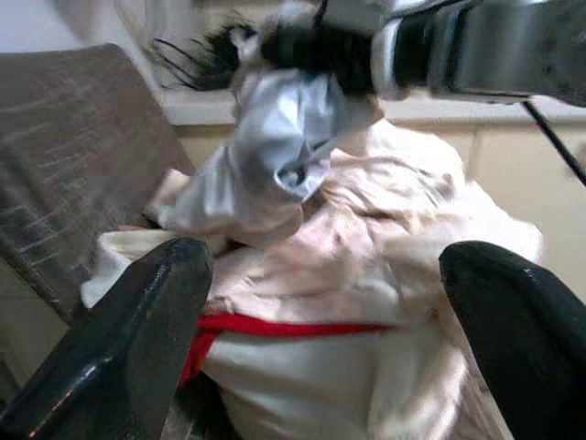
Question: Pick the nearer of the spot at pixel 211,42 and the spot at pixel 396,68.
Answer: The spot at pixel 396,68.

Question: 80 cm — is the spot at pixel 43,175 closer than that to the camera? (yes/no)
Answer: Yes.

Question: At what distance from the camera does the spot at pixel 363,243 appear?
Answer: 39.8 cm.

Question: distance camera the spot at pixel 70,174
Answer: 38.2 cm.

Question: How far from the camera would you say the spot at pixel 168,217 is?
Answer: 48.2 cm.

Question: The spot at pixel 175,234 — depth?
Answer: 38.2 cm.

